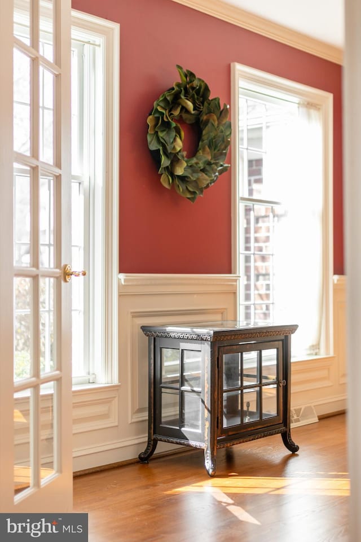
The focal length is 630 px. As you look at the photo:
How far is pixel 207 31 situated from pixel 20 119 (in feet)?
8.49

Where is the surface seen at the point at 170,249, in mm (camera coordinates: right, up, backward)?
(-65, 139, -4164)

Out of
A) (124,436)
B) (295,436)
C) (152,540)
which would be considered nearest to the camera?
(152,540)

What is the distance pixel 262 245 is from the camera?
17.4ft

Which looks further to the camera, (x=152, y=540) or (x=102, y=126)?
(x=102, y=126)

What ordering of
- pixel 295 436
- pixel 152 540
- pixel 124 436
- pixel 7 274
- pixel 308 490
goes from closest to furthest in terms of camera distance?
pixel 7 274 < pixel 152 540 < pixel 308 490 < pixel 124 436 < pixel 295 436

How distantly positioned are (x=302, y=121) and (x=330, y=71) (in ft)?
2.15

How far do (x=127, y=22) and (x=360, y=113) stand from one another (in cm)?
308

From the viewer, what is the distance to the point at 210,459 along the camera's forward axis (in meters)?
3.48

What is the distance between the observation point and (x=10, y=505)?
2111 mm

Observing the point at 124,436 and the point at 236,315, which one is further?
the point at 236,315

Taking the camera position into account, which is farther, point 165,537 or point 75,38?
point 75,38

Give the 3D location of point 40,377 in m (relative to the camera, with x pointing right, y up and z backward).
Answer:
(-0.52, -0.39, -2.33)

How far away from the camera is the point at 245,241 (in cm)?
588

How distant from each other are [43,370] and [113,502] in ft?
3.44

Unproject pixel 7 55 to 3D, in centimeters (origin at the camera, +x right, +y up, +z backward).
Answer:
(-58, 72, -211)

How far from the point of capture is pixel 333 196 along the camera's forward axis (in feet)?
18.1

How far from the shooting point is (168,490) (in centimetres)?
326

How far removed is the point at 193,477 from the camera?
351 cm

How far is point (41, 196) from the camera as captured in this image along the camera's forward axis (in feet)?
7.88

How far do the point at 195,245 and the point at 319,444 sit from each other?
62.5 inches

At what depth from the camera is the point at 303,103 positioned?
208 inches

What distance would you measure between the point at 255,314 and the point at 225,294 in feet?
4.35
